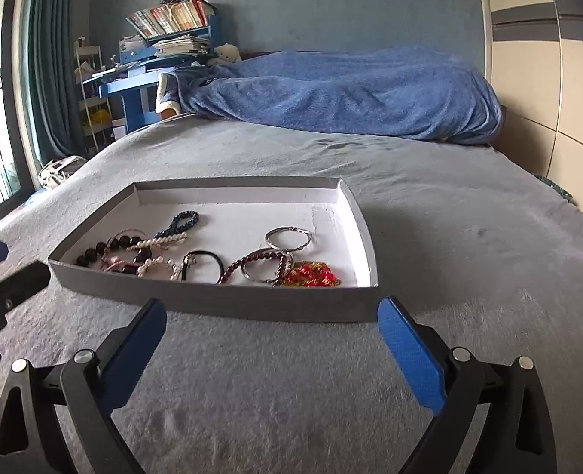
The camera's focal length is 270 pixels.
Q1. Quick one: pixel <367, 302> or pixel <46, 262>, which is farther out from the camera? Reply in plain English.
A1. Looks like pixel <46, 262>.

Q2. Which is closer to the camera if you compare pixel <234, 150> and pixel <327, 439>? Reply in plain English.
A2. Looks like pixel <327, 439>.

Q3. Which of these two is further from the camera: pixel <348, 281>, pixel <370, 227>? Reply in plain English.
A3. Pixel <370, 227> is deeper.

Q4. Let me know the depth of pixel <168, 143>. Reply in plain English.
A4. Estimated at 64.8 centimetres.

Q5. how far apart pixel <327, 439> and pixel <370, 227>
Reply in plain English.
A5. Just about 23.6 centimetres.

